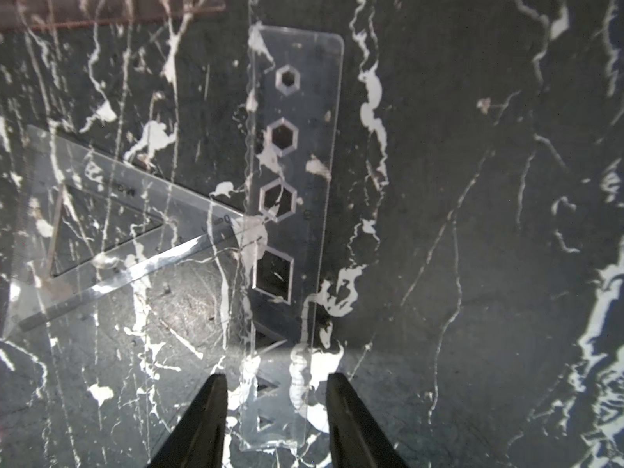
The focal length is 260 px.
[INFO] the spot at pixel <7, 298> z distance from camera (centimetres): 9.6
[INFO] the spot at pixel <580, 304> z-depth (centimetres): 12.5
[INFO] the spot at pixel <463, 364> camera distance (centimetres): 12.6
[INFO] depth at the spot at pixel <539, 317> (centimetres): 12.4
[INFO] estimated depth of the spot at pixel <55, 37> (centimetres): 8.0
